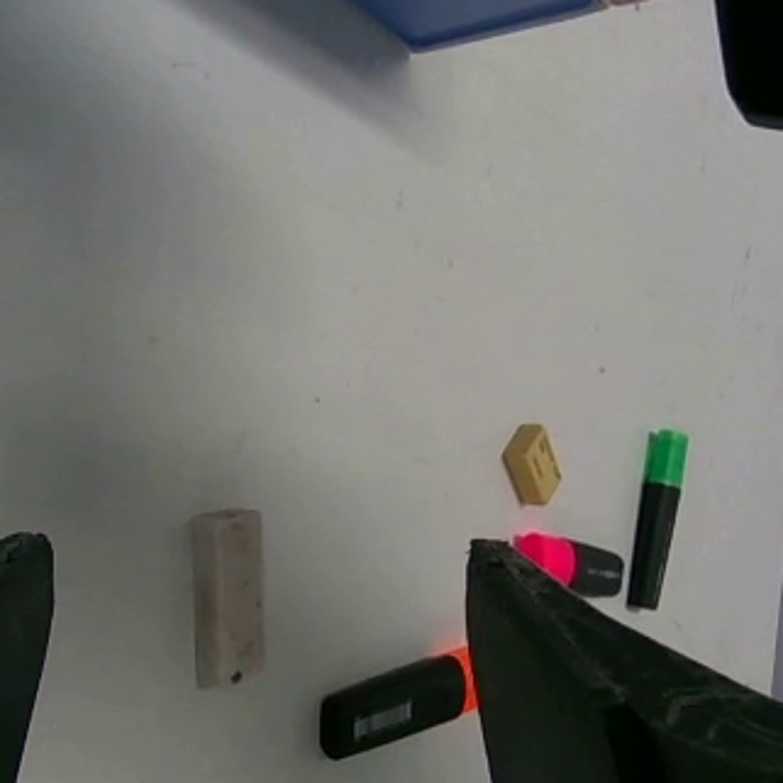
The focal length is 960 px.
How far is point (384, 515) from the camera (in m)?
0.373
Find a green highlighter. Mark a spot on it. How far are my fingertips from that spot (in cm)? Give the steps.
Where the fingertips would meet: pixel (254, 558), depth ≈ 14.9 cm
Green highlighter: pixel (659, 513), depth ≈ 55.3 cm
Forward = object depth − fingertip depth = 55.3 − 14.9 = 40.4 cm
Right of the fingertips ≈ 22.0 cm
Down from the fingertips ≈ 1.9 cm
Straight-line distance = √(forward² + right² + down²) = √(40.4² + 22.0² + 1.9²) = 46.0 cm
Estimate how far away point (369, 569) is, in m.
0.368
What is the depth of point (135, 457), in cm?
28.1
